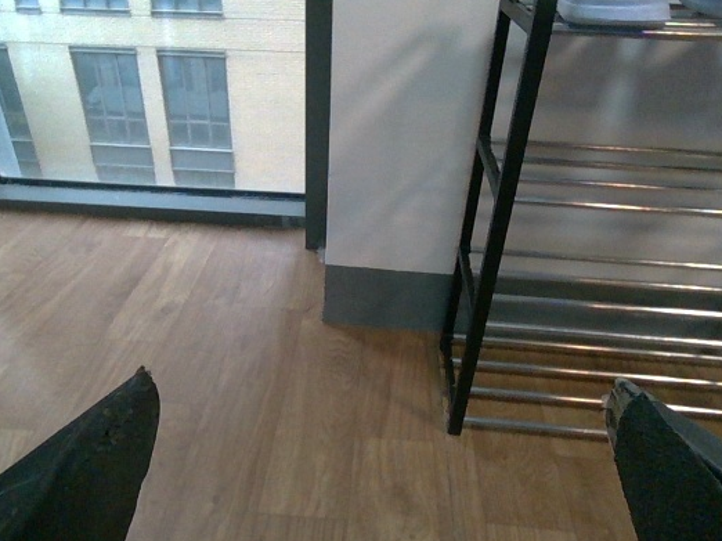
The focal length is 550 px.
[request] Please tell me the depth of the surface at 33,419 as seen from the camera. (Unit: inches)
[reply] 28.9 in
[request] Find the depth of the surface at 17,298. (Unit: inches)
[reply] 38.9 in
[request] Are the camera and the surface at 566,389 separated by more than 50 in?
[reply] nope
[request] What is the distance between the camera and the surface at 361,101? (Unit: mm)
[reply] 740 mm
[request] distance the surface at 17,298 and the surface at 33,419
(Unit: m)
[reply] 0.351 m
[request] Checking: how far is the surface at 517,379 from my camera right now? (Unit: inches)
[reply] 33.5 in
